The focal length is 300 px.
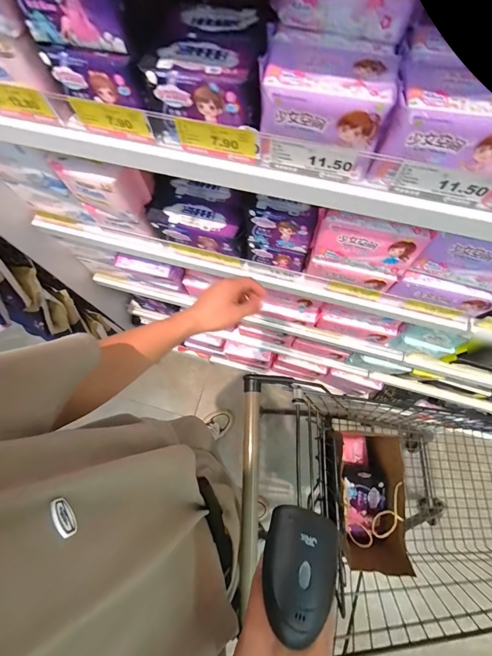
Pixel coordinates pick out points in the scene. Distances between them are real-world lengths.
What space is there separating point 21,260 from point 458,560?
1.24 meters

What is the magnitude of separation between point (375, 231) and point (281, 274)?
0.20 metres

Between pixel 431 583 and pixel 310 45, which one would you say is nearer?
pixel 310 45

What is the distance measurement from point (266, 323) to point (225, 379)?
604mm

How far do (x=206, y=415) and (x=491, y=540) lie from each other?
3.273 feet

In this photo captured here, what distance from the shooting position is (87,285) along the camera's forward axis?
2.908 feet

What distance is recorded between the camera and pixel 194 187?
521mm

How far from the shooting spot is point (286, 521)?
0.913ft

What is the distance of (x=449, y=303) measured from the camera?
18.76 inches

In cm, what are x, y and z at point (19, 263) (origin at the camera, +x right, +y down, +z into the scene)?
(-47.9, -13.6, 62.4)

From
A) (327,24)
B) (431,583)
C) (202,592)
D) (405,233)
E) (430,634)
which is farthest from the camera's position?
(431,583)

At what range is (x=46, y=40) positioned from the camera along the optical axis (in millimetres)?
289

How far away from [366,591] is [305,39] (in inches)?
36.66

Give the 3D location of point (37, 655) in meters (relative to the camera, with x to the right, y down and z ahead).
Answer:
(-0.098, 0.153, 0.138)

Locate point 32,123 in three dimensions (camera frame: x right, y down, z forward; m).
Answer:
(-0.278, -0.265, 0.383)

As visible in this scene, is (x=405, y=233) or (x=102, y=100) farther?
(x=405, y=233)

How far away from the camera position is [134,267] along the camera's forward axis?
703mm

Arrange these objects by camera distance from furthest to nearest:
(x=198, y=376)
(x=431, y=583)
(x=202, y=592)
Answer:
(x=198, y=376) → (x=431, y=583) → (x=202, y=592)

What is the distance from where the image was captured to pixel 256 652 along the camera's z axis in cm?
23.8

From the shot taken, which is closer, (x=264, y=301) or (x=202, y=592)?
(x=202, y=592)

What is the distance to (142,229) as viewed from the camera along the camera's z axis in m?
0.55

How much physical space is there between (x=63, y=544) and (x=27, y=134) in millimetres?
492

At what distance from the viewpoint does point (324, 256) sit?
18.45 inches
